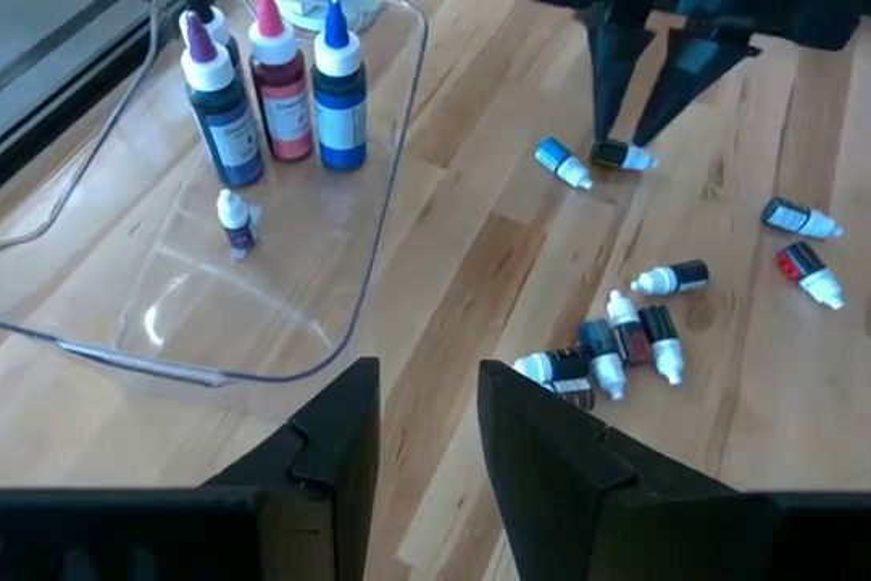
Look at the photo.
- If we only count the gripper's forward direction, how far is the small bottle at <802, 220> from the fingertips?
A. 16.4 in B. 10.4 in C. 25.9 in D. 6.6 in
- B. 10.4 in
- If we only count the gripper's forward direction, how far is the blue bottle at <341, 75> from the fingertips?
A. 37.1 in B. 19.0 in C. 72.5 in D. 9.7 in
- D. 9.7 in
- Which way to the blue bottle at <341, 75> from the tool tip, left or right?
A. right B. left
- B. left
